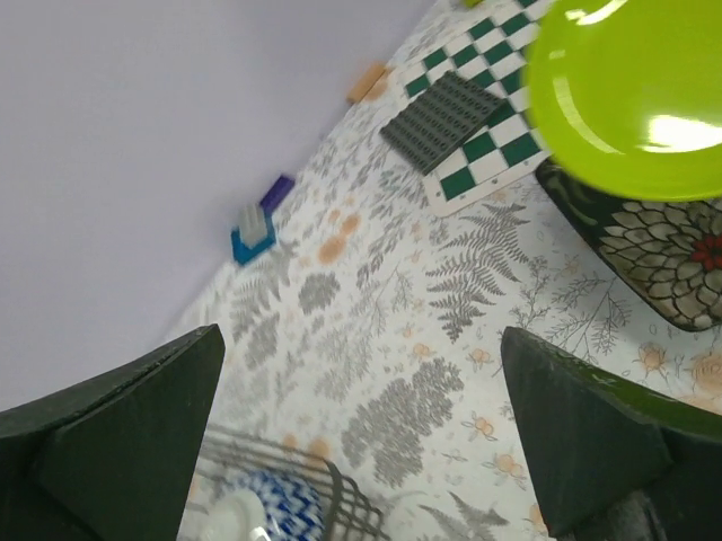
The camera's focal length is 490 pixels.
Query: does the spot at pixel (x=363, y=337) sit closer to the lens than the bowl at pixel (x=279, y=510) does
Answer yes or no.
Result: no
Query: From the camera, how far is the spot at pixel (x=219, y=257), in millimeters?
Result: 732 millimeters
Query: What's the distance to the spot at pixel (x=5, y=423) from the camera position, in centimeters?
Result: 7.4 centimeters
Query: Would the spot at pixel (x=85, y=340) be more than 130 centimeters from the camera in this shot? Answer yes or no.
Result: no
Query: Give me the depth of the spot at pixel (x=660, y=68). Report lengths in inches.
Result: 9.8 inches
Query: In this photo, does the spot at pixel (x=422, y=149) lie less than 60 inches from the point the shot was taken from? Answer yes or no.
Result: yes
